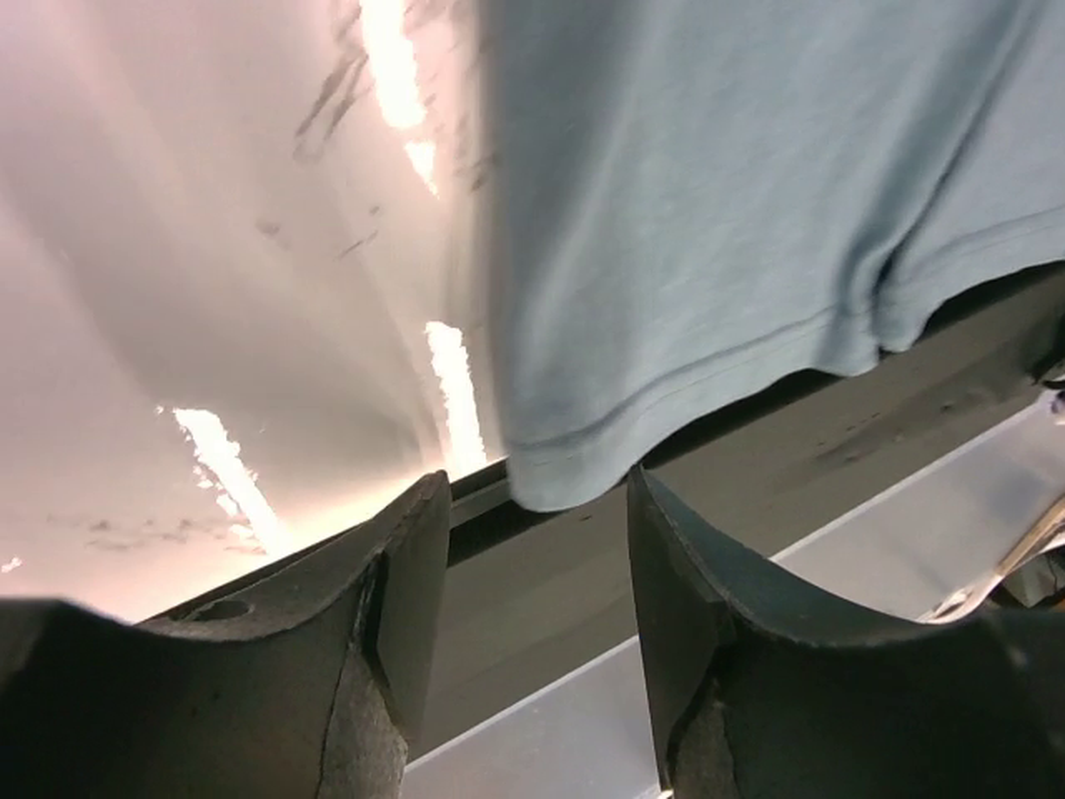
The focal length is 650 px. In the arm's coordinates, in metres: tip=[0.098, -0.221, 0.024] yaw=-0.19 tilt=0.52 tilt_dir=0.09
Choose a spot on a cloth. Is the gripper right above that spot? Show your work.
Cloth: at (726, 170)
Where the gripper would land: (508, 447)
Error right in the picture ≈ 0.057 m
Error up in the picture ≈ 0.056 m
Picture right, in the arm's axes = (cos(yaw), sin(yaw)) = (cos(-0.19), sin(-0.19)) = (0.982, -0.189)
Picture up, in the arm's axes = (-sin(yaw), cos(yaw)) = (0.189, 0.982)
Move = error right × picture right + error up × picture up = 0.057 × (0.982, -0.189) + 0.056 × (0.189, 0.982) = (0.067, 0.044) m
Target = tip + move = (0.098, -0.221) + (0.067, 0.044) = (0.165, -0.177) m
Length of the move = √(0.067² + 0.044²) = 0.080 m
Lined up (within 0.02 m)? 0.080 ≥ 0.02, so no
